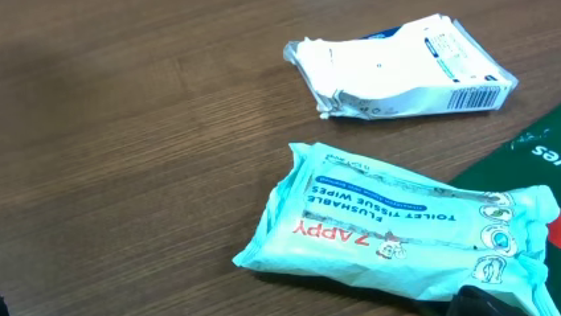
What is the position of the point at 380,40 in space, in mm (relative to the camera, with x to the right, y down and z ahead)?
(65, -78, 295)

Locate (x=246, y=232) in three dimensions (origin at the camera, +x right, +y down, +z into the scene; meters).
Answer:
(-0.018, 0.039, 0.224)

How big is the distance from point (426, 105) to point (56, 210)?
22.5 centimetres

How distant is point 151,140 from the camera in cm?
26.9

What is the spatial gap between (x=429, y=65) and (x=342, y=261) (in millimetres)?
157

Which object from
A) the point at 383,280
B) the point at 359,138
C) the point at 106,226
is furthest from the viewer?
the point at 359,138

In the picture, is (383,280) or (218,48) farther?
(218,48)

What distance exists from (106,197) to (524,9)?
0.335 meters

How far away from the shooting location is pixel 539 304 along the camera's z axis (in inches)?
6.60

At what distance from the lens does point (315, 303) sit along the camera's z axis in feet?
0.658

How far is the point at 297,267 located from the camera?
188mm

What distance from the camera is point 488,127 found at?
0.270 meters

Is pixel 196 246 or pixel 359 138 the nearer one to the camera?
pixel 196 246

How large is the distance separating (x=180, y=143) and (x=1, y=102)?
0.152 meters

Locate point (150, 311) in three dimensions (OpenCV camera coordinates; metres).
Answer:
(-0.062, 0.073, 0.197)

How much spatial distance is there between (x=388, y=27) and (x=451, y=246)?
21.3cm

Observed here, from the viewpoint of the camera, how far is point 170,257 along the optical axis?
0.707 ft

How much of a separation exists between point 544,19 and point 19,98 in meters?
0.396

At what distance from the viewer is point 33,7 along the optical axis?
387 mm

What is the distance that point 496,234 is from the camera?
181 millimetres

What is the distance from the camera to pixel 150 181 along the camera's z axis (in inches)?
9.74

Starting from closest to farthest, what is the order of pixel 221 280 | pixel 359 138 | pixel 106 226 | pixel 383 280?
pixel 383 280 → pixel 221 280 → pixel 106 226 → pixel 359 138

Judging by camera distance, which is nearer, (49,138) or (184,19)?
(49,138)
